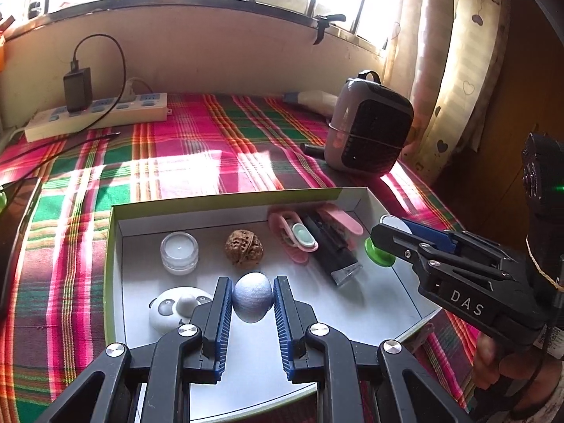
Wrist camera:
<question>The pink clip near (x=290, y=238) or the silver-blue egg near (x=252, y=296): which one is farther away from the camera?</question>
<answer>pink clip</answer>
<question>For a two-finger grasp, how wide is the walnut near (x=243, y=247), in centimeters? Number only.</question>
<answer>2.6</answer>
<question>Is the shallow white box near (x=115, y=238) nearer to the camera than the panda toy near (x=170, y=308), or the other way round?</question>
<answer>panda toy</answer>
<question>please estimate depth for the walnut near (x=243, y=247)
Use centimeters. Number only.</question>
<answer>16.4</answer>
